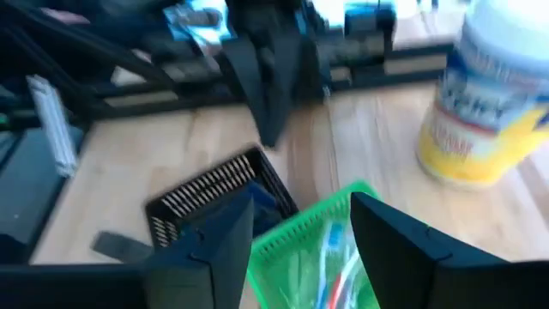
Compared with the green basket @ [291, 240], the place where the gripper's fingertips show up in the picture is higher.
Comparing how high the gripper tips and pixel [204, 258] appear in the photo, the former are higher.
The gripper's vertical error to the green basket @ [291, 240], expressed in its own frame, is 12.3 cm down.
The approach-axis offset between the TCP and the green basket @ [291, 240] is 13.6 cm.
